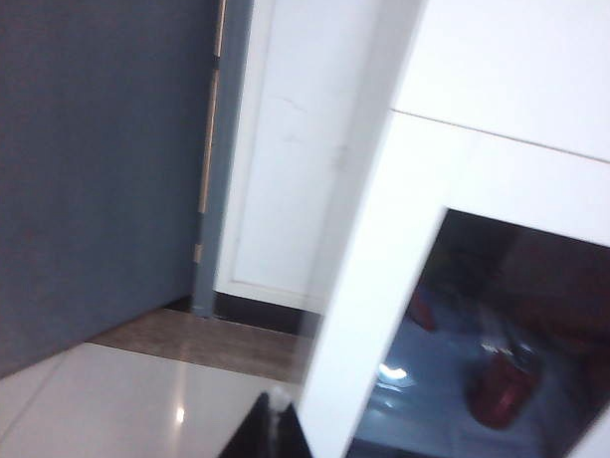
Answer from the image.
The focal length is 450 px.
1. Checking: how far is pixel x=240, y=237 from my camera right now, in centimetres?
123.9 cm
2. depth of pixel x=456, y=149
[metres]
0.361 m
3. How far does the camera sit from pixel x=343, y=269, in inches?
16.8 in
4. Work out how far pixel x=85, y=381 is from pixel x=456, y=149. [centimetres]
110.3 cm
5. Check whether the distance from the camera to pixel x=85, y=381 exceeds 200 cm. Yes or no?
No
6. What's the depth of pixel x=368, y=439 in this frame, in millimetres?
569 mm
